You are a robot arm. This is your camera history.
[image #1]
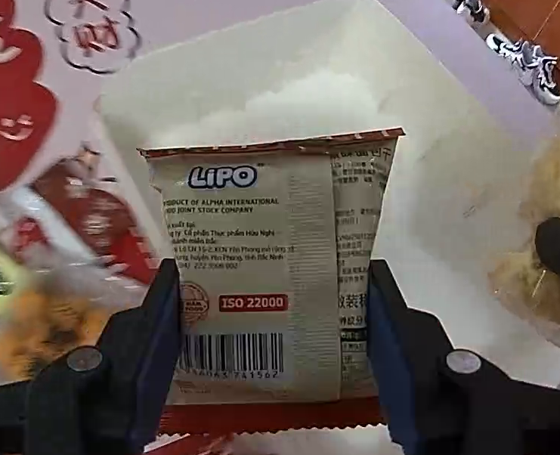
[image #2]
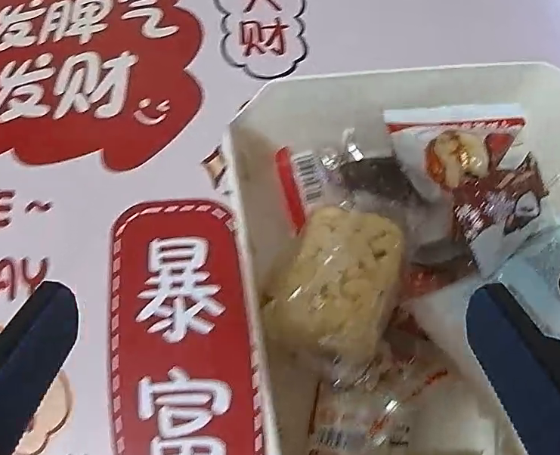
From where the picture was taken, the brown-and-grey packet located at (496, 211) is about 247 mm away.
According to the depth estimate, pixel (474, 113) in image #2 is 267 mm from the camera.
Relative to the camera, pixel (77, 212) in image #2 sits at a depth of 311 mm.
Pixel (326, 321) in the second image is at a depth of 224 mm.
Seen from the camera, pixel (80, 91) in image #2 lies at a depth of 356 mm.
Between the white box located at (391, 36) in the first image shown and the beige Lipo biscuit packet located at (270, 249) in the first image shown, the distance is 294 mm.
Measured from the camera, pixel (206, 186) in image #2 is 325 mm away.
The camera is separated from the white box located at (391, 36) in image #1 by 344 mm.
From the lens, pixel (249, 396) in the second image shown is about 268 mm away.
